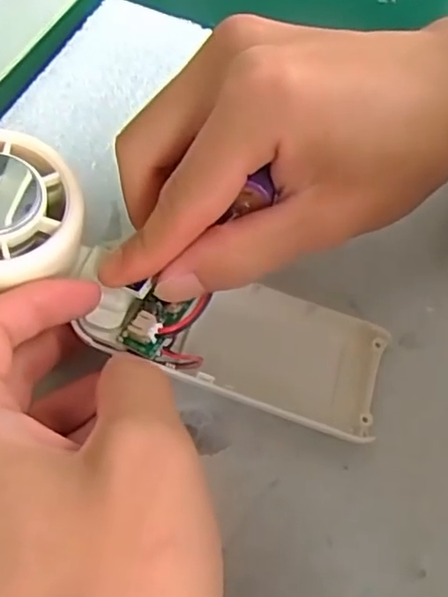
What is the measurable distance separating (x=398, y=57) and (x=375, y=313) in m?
0.096

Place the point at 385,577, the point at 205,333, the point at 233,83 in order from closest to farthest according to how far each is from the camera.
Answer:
the point at 233,83 → the point at 385,577 → the point at 205,333

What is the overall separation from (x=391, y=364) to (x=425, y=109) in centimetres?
9.4

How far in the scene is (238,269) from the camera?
0.192 m

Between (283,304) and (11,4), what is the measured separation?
24.3 cm

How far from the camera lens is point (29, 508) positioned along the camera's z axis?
127 millimetres

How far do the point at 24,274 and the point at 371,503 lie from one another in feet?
0.428

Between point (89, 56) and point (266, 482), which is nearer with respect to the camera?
point (266, 482)

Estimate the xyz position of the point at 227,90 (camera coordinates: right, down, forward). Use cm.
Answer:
(0.1, -5.5, 16.3)

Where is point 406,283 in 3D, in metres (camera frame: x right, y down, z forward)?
(0.071, -0.006, 0.250)

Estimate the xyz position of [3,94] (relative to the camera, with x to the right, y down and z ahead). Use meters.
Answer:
(-0.104, -0.097, 0.290)

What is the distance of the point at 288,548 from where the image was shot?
0.654 ft

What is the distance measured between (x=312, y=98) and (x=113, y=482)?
10.7 cm

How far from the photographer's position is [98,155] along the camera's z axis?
269mm

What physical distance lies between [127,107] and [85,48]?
0.145ft

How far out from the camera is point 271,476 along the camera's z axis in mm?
211

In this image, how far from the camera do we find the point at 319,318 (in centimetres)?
22.7

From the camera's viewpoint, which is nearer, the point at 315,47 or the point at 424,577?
the point at 315,47

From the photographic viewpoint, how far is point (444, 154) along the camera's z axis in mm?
188

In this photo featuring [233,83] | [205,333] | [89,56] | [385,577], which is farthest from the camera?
[89,56]

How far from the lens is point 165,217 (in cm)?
18.3

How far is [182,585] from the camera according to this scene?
0.411 ft

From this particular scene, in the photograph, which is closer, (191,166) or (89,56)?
(191,166)
